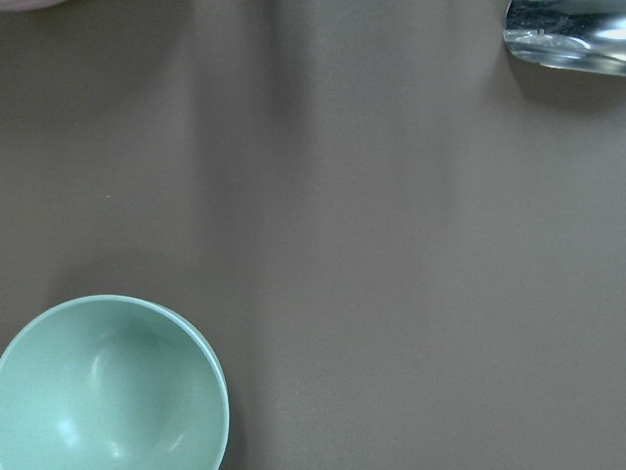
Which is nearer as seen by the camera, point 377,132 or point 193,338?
point 193,338

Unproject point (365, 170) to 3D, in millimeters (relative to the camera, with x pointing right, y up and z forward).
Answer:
(35, 43, 308)

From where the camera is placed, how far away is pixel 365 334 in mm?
306

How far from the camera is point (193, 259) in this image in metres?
0.31

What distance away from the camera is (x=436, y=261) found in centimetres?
30.7

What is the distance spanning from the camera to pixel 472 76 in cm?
30.9

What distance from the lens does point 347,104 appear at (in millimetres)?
309

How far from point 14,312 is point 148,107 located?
6.60 inches

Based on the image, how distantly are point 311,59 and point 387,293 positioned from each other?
168 mm

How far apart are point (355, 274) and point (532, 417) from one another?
0.504ft

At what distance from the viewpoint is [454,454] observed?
0.30m

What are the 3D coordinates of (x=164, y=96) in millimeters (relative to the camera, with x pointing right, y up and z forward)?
(-102, 93, 309)

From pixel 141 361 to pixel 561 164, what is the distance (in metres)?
0.31

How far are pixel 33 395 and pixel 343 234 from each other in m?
0.22

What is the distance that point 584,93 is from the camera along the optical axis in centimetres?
30.9

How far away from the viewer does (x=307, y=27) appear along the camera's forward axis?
0.31 meters

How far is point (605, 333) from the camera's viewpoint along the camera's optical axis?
306 millimetres

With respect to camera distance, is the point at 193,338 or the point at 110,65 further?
the point at 110,65

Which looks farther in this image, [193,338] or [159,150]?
[159,150]

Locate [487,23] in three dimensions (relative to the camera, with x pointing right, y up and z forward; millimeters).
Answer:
(119, 145, 310)

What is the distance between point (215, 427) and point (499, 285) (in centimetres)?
20.5
